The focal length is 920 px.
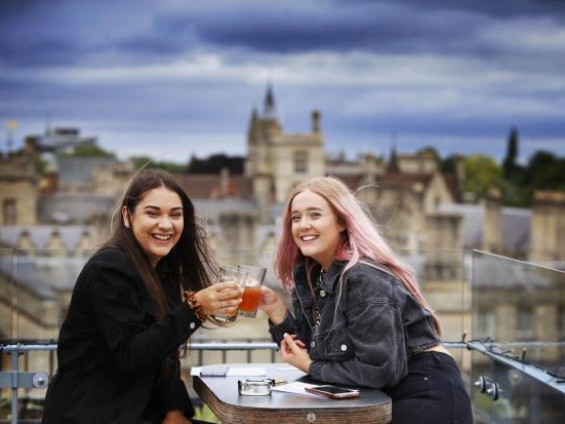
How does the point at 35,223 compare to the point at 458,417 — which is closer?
the point at 458,417

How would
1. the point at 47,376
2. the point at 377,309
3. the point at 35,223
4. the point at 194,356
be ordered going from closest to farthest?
the point at 377,309 < the point at 47,376 < the point at 194,356 < the point at 35,223

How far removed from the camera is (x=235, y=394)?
3290 mm

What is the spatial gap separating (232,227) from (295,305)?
5636 cm

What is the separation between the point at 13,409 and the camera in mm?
4420

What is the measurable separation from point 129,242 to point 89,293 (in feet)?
0.96

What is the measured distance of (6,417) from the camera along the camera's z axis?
6.06 meters

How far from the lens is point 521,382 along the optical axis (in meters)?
4.56

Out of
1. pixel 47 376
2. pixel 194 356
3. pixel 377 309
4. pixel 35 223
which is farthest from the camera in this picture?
pixel 35 223

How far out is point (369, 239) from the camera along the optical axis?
357 centimetres

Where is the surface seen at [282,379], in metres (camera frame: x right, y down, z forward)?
(0.00, 0.64, 3.51)

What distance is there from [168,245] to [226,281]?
33cm

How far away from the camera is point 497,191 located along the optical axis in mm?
64330

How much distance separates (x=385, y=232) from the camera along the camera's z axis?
382 cm

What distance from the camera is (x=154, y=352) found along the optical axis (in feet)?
11.0

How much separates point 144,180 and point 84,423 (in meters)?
0.97

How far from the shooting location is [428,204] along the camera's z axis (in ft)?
236

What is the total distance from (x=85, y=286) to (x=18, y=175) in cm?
6843

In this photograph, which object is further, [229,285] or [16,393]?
[16,393]

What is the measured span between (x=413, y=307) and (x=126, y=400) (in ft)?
3.74

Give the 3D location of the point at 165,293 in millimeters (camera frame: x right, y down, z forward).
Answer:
(-477, 331, 3761)

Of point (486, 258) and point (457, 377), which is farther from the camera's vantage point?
point (486, 258)

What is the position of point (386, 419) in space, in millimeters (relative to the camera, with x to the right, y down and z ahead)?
(355, 711, 3154)
